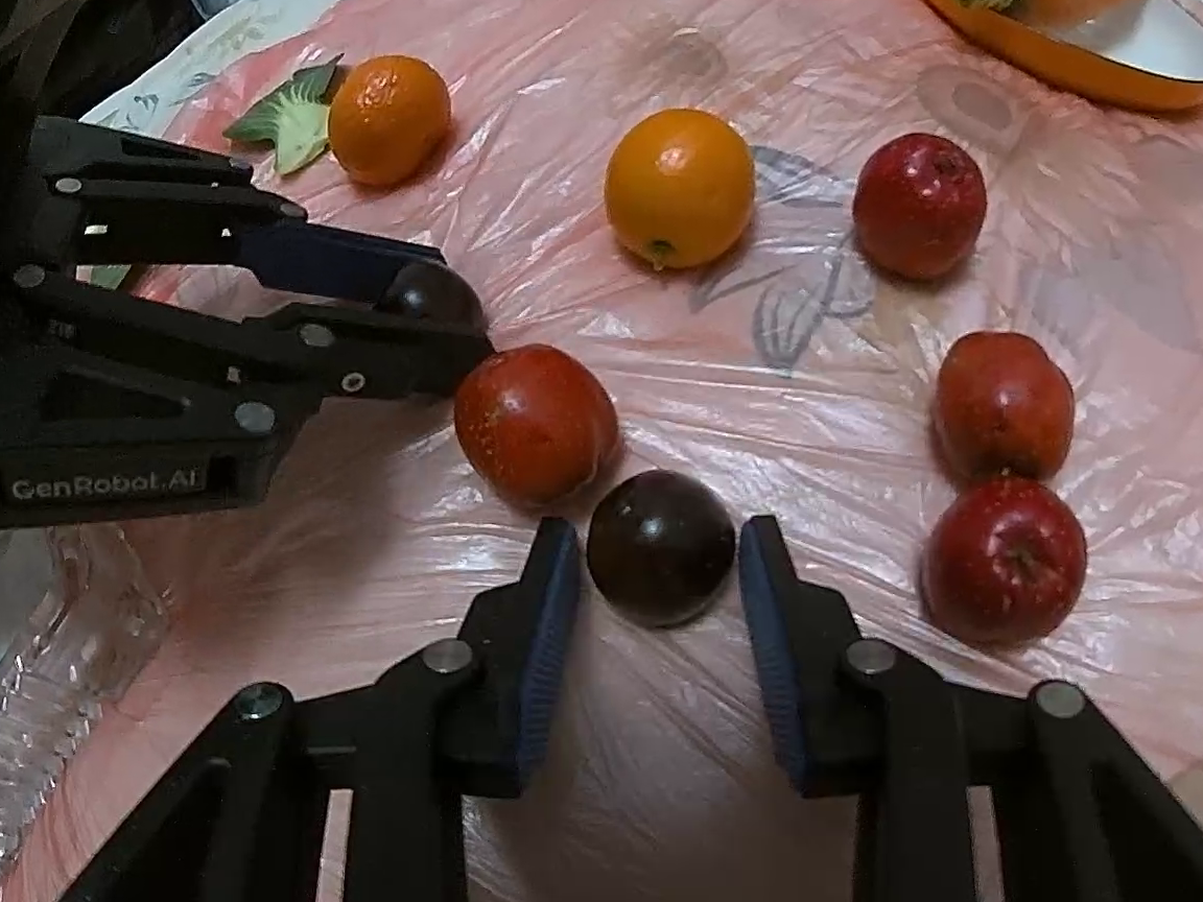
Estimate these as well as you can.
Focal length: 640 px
1. To crop this photo so the bigger orange at column 678, row 177 stays in but the smaller orange at column 388, row 117 is cut off, which side should I trim from, left or right?
Left
2. If a marble started at the smaller orange at column 388, row 117 and rolled straight toward the right edge of the photo, would it cross the photo's centre line?
Yes
